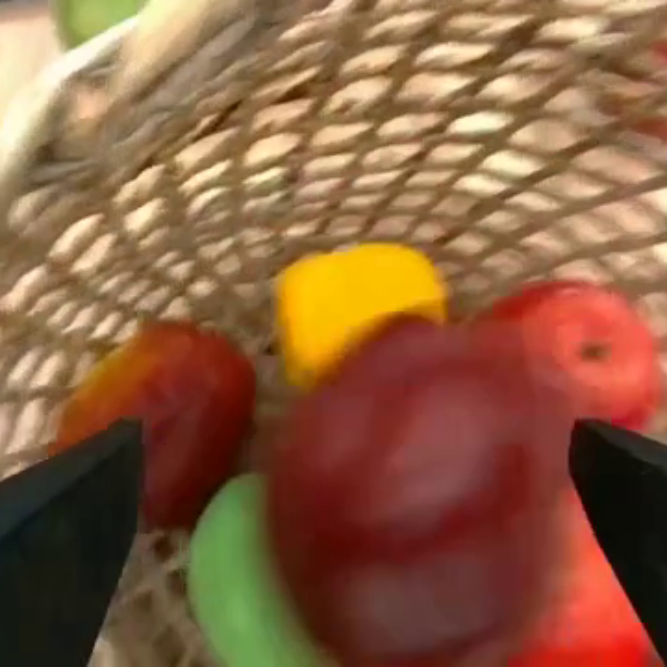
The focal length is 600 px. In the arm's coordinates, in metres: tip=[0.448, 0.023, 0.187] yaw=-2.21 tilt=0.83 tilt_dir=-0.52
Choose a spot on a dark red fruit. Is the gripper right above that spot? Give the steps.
Dark red fruit: pixel (417, 491)
Where the gripper would land: (374, 495)
Offset right in the picture ≈ 0.010 m
Offset up in the picture ≈ 0.001 m
Picture right, in the arm's axes = (cos(yaw), sin(yaw)) = (cos(-2.21), sin(-2.21)) = (-0.597, -0.803)
Picture up, in the arm's axes = (-sin(yaw), cos(yaw)) = (0.803, -0.597)
Move = offset right × picture right + offset up × picture up = 0.010 × (-0.597, -0.803) + 0.001 × (0.803, -0.597) = (-0.005, -0.009) m
Target = tip + move = (0.448, 0.023) + (-0.005, -0.009) = (0.443, 0.014) m
Distance to move = √((-0.005)² + (-0.009)²) = 0.010 m
Lined up (within 0.02 m)? 0.010 < 0.02, so yes
